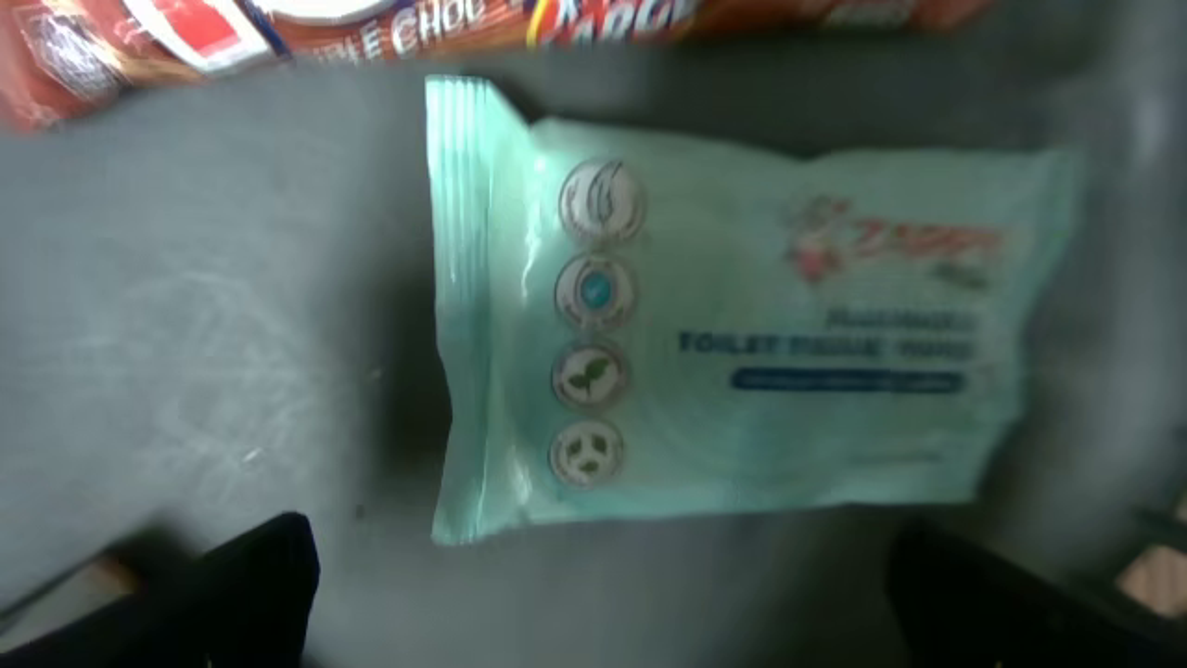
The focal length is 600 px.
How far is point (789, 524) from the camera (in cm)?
14.4
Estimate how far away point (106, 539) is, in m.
0.115
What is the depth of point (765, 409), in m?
0.115
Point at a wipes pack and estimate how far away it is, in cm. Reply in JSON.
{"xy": [731, 312], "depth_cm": 10.9}
